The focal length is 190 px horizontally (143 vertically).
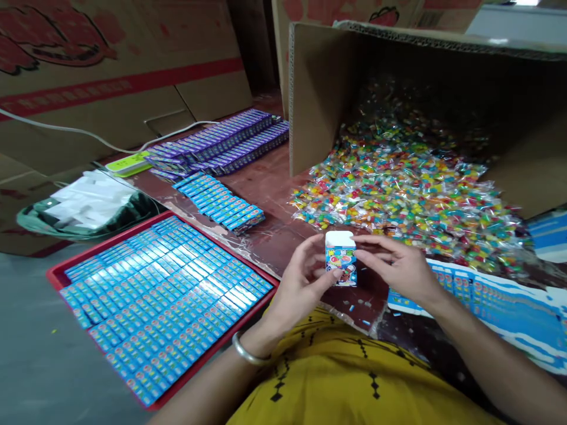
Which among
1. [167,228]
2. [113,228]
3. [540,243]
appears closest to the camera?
[540,243]

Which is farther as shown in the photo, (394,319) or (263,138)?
(263,138)

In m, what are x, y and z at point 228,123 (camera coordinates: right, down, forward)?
(-0.155, -0.354, 0.591)

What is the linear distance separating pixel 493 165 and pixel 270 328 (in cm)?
63.0

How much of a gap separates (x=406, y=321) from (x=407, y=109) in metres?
0.670

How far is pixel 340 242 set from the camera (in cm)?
28.0

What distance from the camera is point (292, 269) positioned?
26.6 cm

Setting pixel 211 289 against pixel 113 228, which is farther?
pixel 113 228

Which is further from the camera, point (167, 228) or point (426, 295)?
point (167, 228)

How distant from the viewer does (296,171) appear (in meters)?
0.469

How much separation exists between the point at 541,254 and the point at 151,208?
138.9 cm

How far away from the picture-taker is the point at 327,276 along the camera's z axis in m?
0.262

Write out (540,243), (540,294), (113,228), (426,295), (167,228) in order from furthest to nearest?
(113,228), (167,228), (540,243), (540,294), (426,295)

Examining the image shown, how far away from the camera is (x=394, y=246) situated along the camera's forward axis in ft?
0.748

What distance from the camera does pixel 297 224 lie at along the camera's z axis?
1.445ft

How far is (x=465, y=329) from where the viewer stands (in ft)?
0.595

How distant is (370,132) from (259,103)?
2.168ft

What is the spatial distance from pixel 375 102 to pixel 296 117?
39.2 cm

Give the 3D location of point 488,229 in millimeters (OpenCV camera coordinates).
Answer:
(441, 50, 328)

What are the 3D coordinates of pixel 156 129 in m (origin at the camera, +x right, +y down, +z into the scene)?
(-0.408, -0.369, 0.698)

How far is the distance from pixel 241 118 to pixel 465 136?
0.659m

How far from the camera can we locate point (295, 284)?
9.82 inches

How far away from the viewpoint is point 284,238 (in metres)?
0.421
